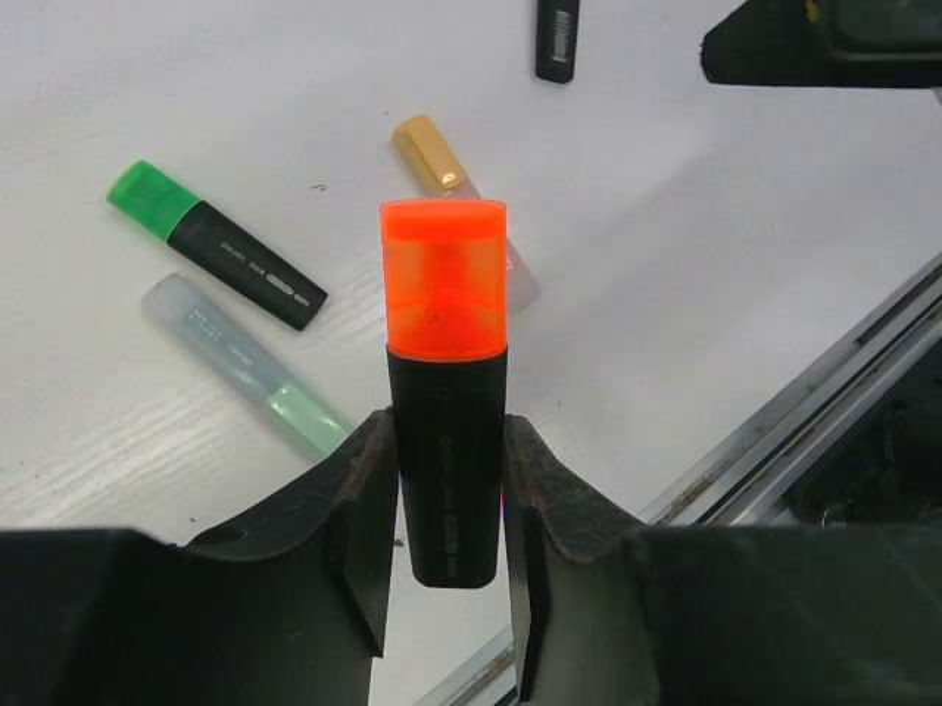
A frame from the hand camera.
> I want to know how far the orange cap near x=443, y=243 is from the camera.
11.4 cm
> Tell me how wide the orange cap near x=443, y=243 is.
2.5 cm
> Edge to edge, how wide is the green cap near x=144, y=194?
3.1 cm
